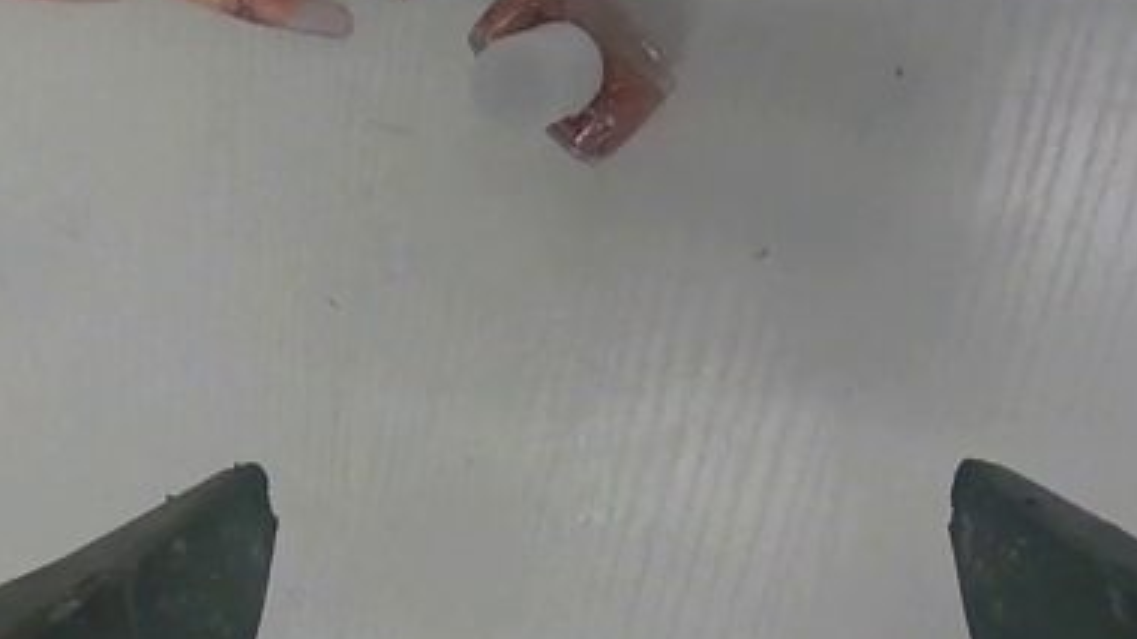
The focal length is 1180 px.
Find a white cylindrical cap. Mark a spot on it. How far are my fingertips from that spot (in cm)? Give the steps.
Where the fingertips would meet: at (611, 492), depth: about 14.9 cm
White cylindrical cap: at (535, 76), depth: about 20.8 cm
Ahead = object depth - fingertip depth = 20.8 - 14.9 = 5.9 cm
Right of the fingertips: about -1.4 cm
Down from the fingertips: about -6.7 cm
Straight-line distance = sqrt(ahead^2 + right^2 + down^2) = sqrt(5.9^2 + (-1.4)^2 + (-6.7)^2) = 9.0 cm
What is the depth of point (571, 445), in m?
0.270
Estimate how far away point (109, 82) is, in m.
0.264
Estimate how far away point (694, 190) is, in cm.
24.7
